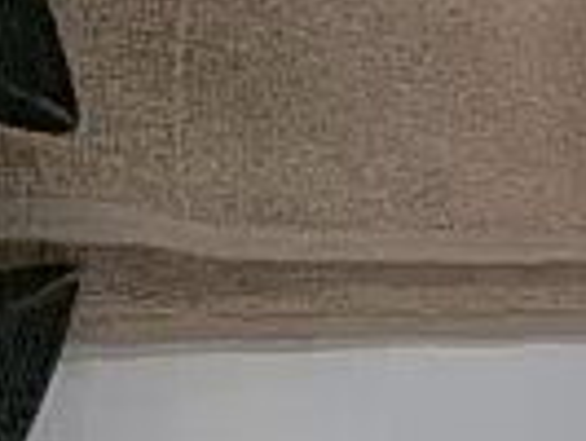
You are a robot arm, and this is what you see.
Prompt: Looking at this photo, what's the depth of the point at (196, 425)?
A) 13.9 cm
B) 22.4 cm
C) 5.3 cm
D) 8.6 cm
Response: B) 22.4 cm

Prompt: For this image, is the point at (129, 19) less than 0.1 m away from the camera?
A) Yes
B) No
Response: B) No

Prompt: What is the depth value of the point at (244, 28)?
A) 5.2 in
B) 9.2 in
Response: B) 9.2 in

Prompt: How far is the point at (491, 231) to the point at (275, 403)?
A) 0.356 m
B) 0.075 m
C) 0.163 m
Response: B) 0.075 m

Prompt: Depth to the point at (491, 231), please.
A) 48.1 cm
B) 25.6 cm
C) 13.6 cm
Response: B) 25.6 cm

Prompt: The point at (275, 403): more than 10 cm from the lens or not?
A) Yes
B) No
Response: A) Yes

